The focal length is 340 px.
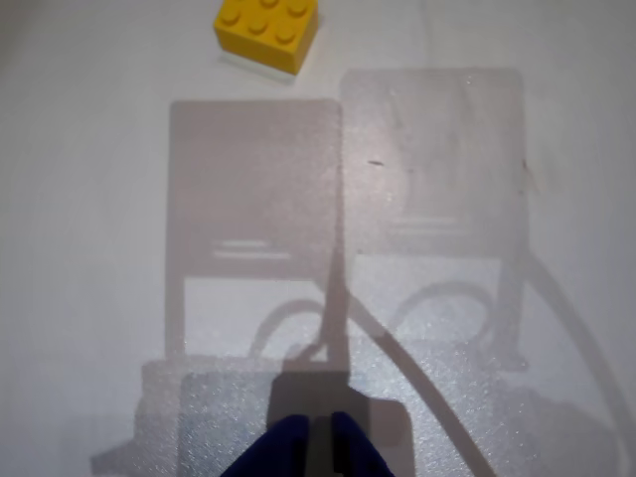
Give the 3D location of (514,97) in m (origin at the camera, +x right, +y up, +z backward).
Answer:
(0.055, 0.040, -0.096)

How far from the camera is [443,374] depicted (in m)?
0.094

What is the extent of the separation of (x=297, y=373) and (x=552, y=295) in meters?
0.072

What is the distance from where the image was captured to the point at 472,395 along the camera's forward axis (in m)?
0.093

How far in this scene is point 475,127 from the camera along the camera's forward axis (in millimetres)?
96

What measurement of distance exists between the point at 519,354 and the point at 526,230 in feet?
0.110

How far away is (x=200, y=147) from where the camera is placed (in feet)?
0.332

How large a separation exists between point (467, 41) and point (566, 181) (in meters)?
0.048

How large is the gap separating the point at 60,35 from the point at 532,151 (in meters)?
0.143

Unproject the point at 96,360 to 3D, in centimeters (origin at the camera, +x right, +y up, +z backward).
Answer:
(-6.3, -3.4, -10.0)

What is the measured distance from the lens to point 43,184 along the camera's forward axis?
4.08 inches

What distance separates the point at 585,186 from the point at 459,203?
34mm

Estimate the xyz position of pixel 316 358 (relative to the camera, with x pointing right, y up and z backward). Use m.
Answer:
(0.000, -0.032, -0.096)

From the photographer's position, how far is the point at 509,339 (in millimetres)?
93

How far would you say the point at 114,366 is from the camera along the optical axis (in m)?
0.099

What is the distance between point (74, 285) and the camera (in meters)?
0.102

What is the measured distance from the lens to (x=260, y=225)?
9.9 cm

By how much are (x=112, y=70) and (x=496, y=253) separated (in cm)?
12.2
